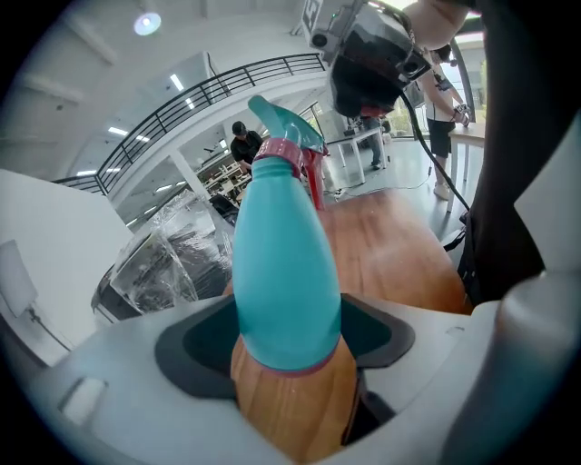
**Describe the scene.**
A fisheye view shows a gripper in a bright indoor workspace, with a teal spray bottle between its jaws above a wooden surface. Something wrapped in clear plastic sits to the left, and people and tables are in the background. A curved balcony with a black railing runs overhead.

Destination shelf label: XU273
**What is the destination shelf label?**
The destination shelf label is XU273.

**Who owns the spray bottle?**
I can't tell who owns the spray bottle from the photo.

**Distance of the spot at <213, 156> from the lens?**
143.5 in

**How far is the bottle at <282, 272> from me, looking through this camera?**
2.5 in

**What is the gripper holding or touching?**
A teal spray bottle.

